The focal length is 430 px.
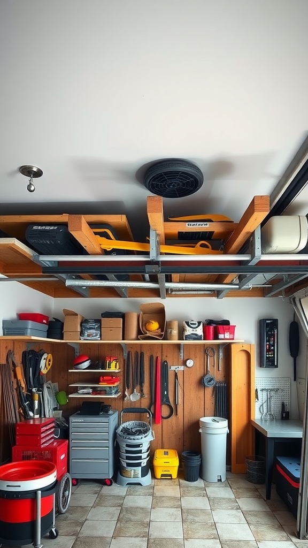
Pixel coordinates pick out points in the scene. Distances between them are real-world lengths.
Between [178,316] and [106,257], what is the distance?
2.94 m

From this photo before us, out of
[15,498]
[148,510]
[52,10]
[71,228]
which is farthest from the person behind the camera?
[148,510]

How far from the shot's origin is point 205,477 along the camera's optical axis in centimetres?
514

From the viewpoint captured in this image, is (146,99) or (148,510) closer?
(146,99)

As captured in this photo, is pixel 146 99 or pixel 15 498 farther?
pixel 15 498

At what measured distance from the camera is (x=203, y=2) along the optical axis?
141 cm

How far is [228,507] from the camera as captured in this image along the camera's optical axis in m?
4.32

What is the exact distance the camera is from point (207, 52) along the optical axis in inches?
63.9

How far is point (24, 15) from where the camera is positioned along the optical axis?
1.46 m

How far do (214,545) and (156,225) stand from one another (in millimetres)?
2696

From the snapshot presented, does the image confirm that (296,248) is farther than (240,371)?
No

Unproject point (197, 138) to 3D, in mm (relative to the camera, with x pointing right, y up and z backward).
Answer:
(225, 701, -2232)

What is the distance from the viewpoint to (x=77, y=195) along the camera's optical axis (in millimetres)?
3002

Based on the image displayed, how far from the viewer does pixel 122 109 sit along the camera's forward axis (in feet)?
6.51

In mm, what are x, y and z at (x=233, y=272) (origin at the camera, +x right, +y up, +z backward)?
(580, 10, -3150)

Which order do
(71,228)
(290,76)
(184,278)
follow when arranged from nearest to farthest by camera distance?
(290,76) → (71,228) → (184,278)

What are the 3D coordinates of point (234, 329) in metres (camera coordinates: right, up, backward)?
(1.03, -0.72, -5.54)

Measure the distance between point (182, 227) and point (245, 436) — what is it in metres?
3.54

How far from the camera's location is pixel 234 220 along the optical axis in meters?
3.65

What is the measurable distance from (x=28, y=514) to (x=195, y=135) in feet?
9.85

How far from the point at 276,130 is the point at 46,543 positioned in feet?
11.6

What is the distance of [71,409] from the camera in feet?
18.6

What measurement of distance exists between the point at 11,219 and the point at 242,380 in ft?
12.2
